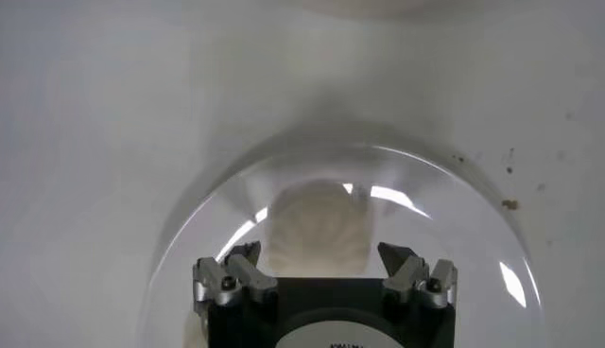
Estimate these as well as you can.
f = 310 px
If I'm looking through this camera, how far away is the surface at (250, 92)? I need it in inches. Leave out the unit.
10.4

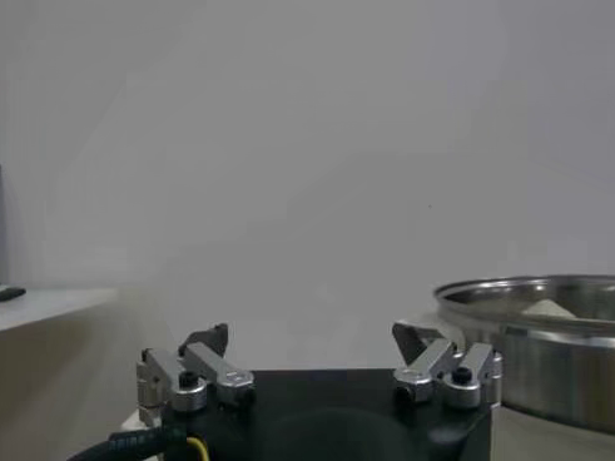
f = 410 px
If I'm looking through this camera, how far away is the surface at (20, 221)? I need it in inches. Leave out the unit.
28.2

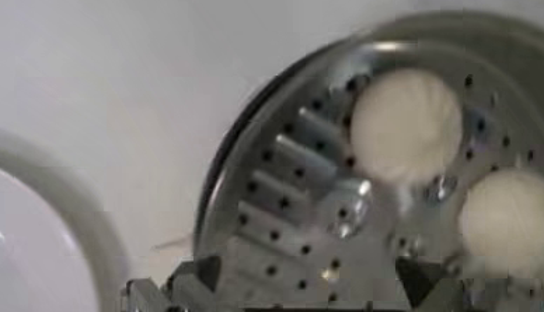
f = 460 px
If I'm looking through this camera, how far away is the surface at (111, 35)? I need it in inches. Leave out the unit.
16.6

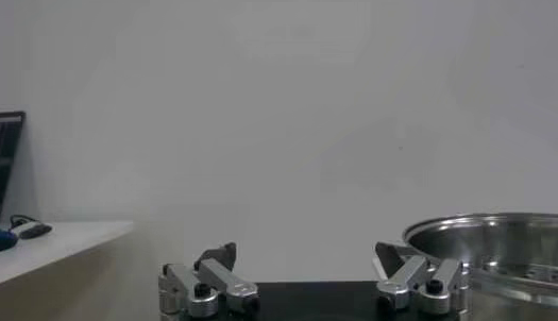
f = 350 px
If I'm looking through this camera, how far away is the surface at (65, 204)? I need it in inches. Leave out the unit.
28.8

